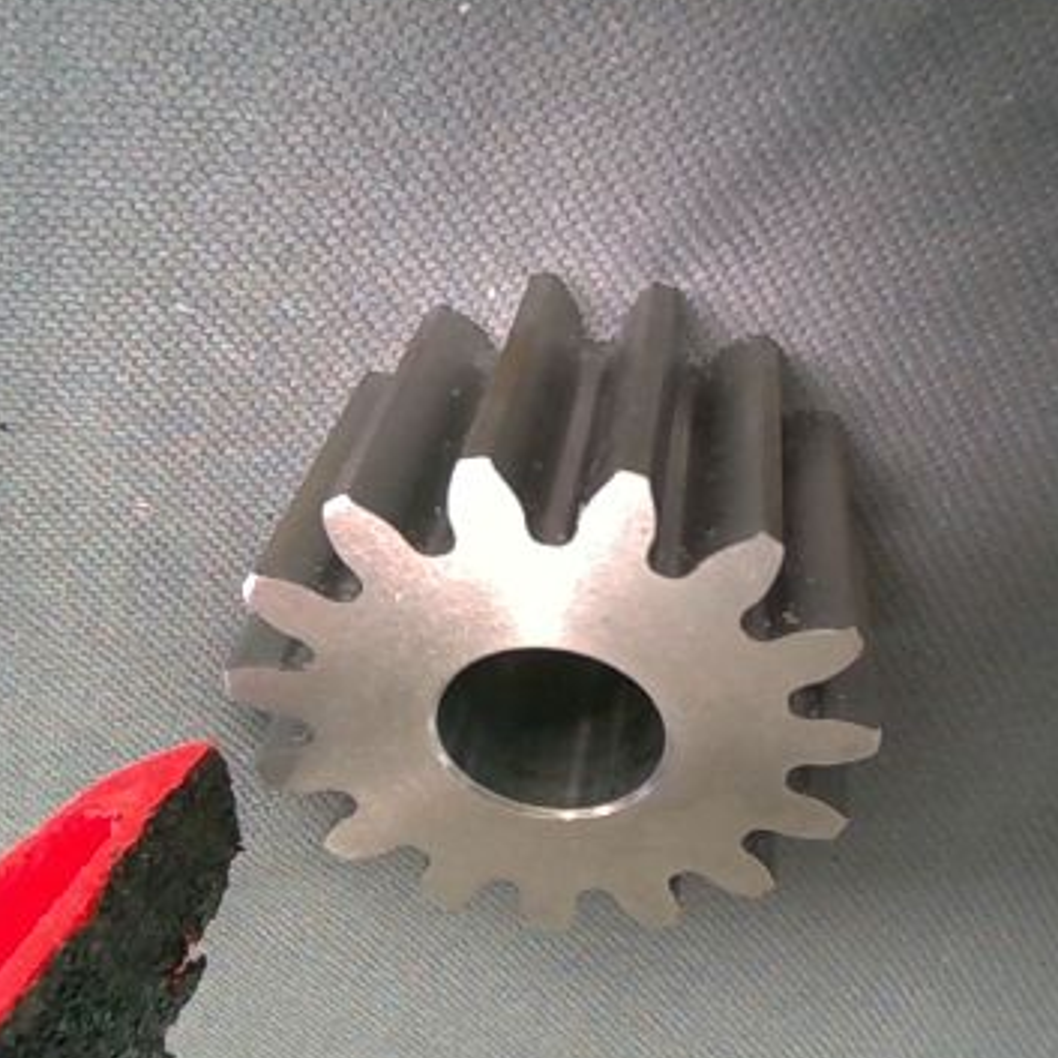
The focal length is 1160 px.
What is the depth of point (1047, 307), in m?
0.081
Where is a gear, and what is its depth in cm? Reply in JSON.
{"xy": [555, 600], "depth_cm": 6.7}
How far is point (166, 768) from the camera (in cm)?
8.8
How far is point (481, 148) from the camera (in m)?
0.076
